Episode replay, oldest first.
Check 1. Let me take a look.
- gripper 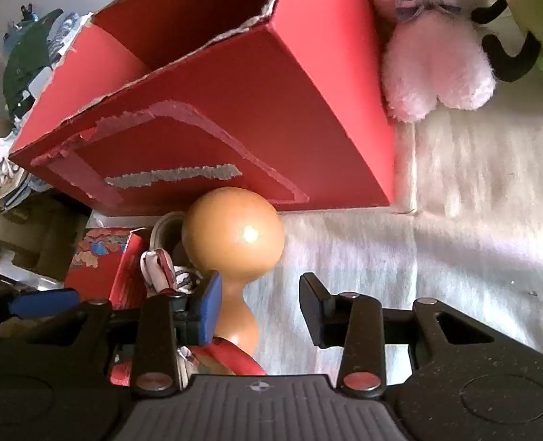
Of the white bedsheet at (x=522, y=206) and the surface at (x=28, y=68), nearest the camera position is the white bedsheet at (x=522, y=206).
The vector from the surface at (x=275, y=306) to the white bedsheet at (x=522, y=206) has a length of 15 cm.
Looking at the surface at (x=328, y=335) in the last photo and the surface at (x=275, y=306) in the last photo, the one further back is the surface at (x=275, y=306) in the last photo.
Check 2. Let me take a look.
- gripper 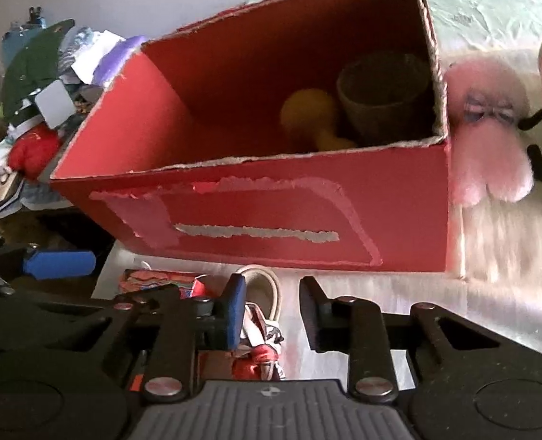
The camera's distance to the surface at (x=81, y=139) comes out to 29 cm.
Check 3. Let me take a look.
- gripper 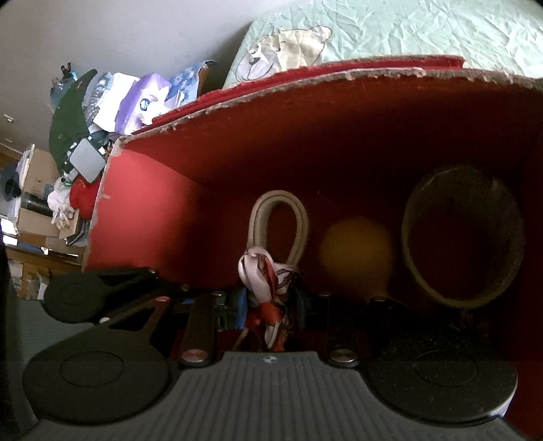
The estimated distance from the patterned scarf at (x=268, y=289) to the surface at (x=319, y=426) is 8 cm.
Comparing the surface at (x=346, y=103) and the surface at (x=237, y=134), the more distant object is the surface at (x=237, y=134).
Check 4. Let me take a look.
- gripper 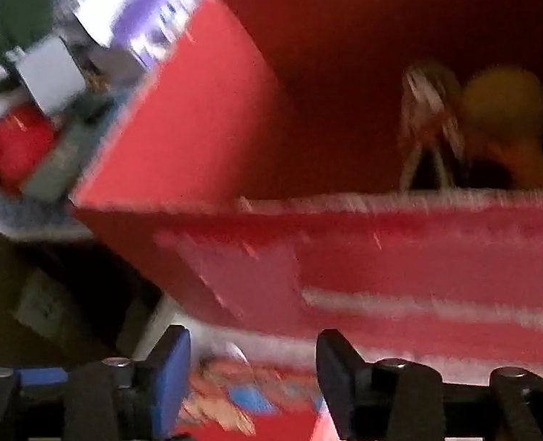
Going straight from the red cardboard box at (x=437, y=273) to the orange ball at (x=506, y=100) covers 13 cm.
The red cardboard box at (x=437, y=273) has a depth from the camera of 18 cm.
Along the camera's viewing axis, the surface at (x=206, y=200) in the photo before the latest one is 29 cm out.
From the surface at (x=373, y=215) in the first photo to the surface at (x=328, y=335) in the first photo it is 11 cm.
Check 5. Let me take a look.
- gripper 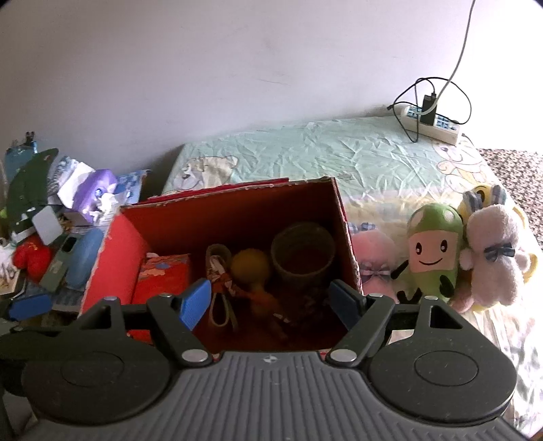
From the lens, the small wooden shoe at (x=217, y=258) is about 33 cm away.
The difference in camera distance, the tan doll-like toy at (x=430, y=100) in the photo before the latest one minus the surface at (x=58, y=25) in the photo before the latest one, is -37 cm.
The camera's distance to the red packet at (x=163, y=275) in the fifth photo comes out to 33 cm.
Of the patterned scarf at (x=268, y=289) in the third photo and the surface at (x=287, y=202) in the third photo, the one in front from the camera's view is the patterned scarf at (x=268, y=289) in the third photo.
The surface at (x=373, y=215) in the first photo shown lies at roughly 19 cm from the camera.
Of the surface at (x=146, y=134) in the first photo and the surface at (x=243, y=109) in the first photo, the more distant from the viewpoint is the surface at (x=146, y=134) in the first photo.
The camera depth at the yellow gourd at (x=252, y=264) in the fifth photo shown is 32 cm.
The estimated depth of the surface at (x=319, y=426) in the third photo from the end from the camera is 4 cm.
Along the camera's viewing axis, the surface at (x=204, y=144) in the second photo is 42 cm out.
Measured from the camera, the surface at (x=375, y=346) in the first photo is 7 cm away.
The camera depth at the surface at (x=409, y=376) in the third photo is 4 cm.
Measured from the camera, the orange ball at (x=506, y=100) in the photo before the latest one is 26 cm away.
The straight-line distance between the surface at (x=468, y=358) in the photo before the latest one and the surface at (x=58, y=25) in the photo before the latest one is 65 cm.
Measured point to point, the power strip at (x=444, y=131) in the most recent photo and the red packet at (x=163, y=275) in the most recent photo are 67 cm apart.
